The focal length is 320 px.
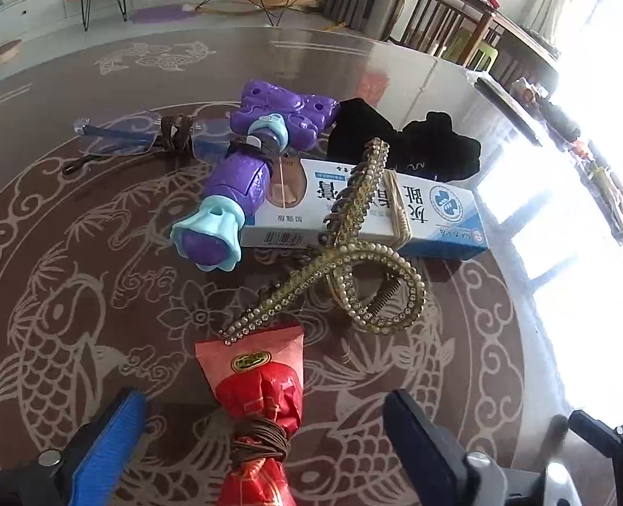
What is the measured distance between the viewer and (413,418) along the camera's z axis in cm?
8.3

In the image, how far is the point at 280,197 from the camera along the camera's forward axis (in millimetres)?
137

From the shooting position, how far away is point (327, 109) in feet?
0.512

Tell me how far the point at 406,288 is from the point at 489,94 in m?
0.497

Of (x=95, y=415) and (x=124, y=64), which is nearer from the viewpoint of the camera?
(x=95, y=415)

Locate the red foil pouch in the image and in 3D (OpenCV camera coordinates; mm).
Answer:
(258, 465), at (-12, 55, 69)

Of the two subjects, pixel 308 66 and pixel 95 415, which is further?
pixel 308 66

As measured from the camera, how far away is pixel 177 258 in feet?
0.442

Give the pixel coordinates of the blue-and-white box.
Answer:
(375, 210)

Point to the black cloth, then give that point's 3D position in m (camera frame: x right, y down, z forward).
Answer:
(406,143), at (0.055, -0.064, 0.172)

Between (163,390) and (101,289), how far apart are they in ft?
0.174

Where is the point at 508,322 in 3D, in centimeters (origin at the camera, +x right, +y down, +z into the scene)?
(13.0, 3.8, 17.6)

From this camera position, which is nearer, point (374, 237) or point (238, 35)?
point (374, 237)

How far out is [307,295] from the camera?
0.143 m

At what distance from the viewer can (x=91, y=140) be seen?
16.1 cm

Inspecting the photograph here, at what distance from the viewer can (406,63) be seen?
1.243 ft

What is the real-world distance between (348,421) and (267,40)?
14.34 inches

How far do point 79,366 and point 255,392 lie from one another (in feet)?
0.250

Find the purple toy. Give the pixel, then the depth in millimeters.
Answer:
(250, 174), 111 millimeters

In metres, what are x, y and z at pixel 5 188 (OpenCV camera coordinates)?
(-0.183, -0.052, 0.127)

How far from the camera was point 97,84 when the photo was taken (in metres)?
0.198
